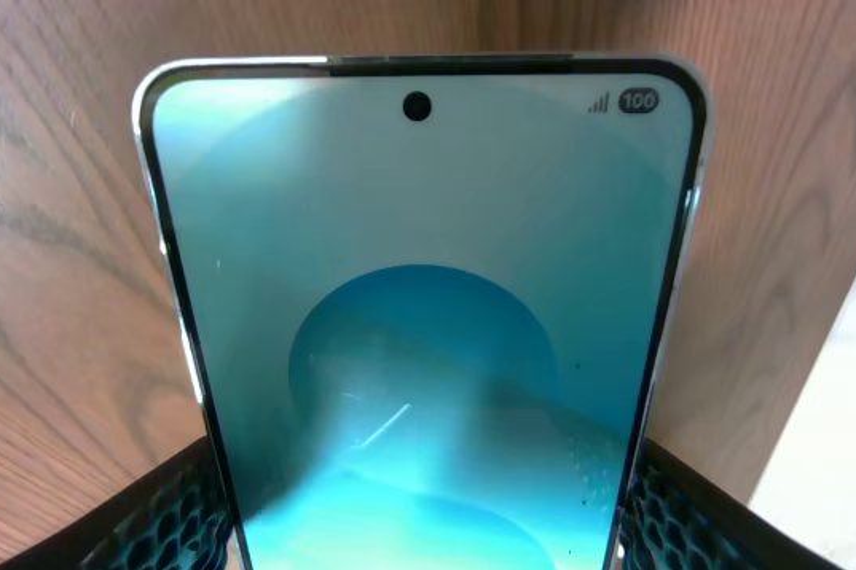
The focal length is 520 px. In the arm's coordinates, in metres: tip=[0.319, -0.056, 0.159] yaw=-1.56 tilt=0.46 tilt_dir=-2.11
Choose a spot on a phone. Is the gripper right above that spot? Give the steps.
Phone: at (426, 207)
Spot straight below the gripper: (413, 470)
Error right in the image ~ 0.006 m
Error up in the image ~ 0.050 m
Image right, in the arm's axes = (cos(yaw), sin(yaw)) = (cos(-1.56), sin(-1.56)) = (0.011, -1.000)
Image up, in the arm's axes = (-sin(yaw), cos(yaw)) = (1.000, 0.011)
Move = error right * image right + error up * image up = 0.006 * (0.011, -1.000) + 0.050 * (1.000, 0.011) = (0.050, -0.005) m
Goal = tip + move = (0.319, -0.056) + (0.050, -0.005) = (0.369, -0.061) m
Distance to move = sqrt(0.050**2 + (-0.005)**2) = 0.050 m
Lined up (within 0.02 m)? 0.050 >= 0.02, so no
